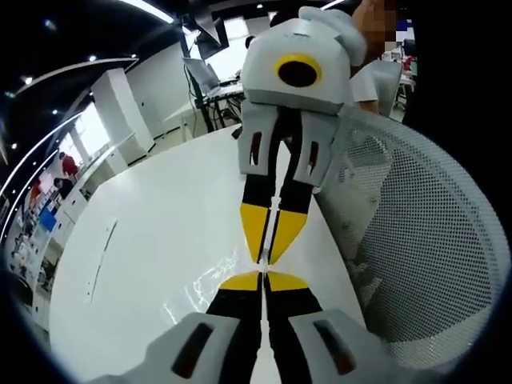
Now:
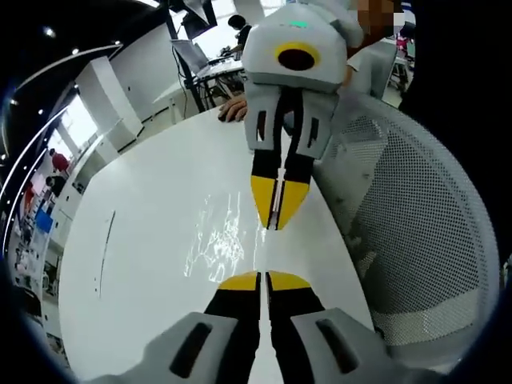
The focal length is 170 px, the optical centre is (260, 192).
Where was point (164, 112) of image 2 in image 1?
[175, 131]
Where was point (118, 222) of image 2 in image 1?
[118, 232]
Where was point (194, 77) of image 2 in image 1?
[204, 96]
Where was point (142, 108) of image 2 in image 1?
[154, 125]
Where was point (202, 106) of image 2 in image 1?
[212, 127]
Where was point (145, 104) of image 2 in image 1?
[157, 121]
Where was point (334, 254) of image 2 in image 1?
[335, 281]
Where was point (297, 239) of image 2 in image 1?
[296, 265]
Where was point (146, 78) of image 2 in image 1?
[160, 95]
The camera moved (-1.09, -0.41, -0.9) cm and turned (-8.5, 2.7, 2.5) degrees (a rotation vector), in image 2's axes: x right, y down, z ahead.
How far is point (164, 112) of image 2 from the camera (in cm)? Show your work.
Same point in image 1: (175, 131)
Lens distortion: too large to triangulate
Depth ~ 375.5 cm
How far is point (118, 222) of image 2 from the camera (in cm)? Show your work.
Same point in image 1: (118, 232)
Lens distortion: too large to triangulate
Depth ~ 37.0 cm
